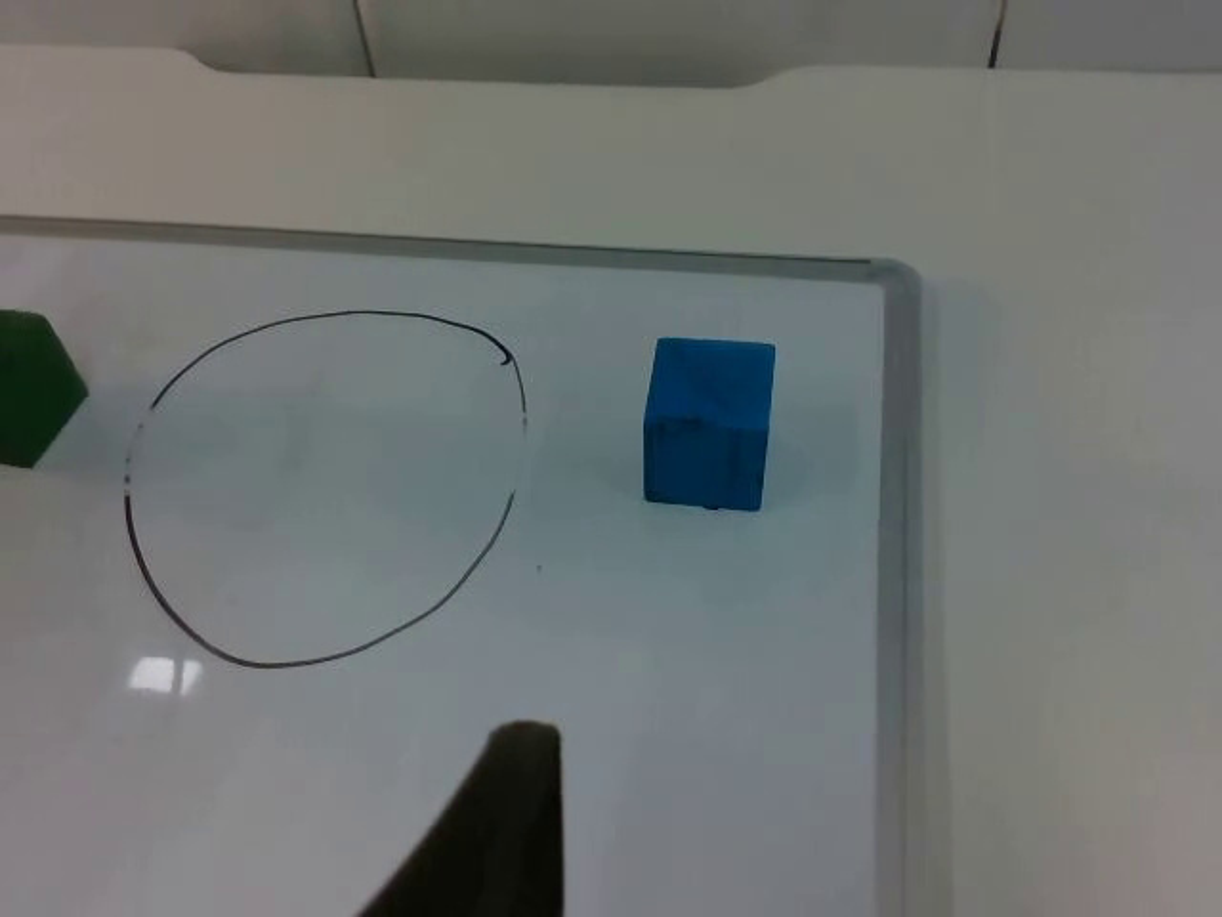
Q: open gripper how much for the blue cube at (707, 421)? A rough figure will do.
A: 2 inches.
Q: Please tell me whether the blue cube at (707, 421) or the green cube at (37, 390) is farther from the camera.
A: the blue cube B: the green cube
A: B
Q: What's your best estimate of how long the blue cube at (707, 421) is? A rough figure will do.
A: 3 inches.
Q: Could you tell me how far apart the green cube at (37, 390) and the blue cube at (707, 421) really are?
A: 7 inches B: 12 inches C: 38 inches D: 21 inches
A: B
